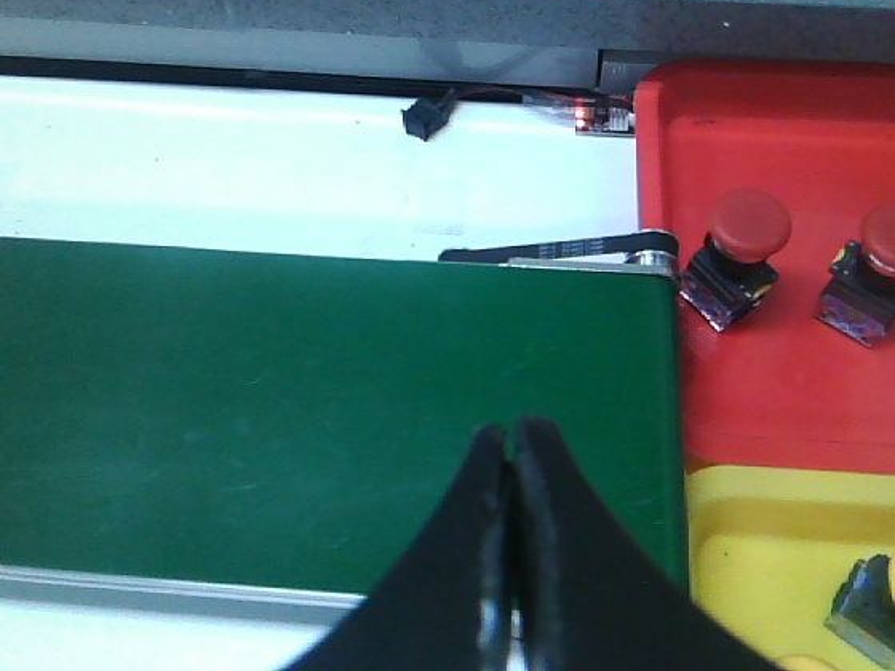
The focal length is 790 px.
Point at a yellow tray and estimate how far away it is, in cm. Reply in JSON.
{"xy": [779, 536], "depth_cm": 36.1}
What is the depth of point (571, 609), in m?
0.068
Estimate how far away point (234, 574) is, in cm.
29.3
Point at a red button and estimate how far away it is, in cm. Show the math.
Location: (751, 224)
Opposite edges: (710, 226), (790, 226)
Span in pixels = 790 - 710 = 80 px
True span ≈ 3.6 cm
Distance from the camera = focal length · true span / span in pixels = 790 · 3.6 / 80 = 35.5 cm
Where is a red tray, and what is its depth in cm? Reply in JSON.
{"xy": [839, 139], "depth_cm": 49.1}
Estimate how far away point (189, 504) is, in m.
0.307
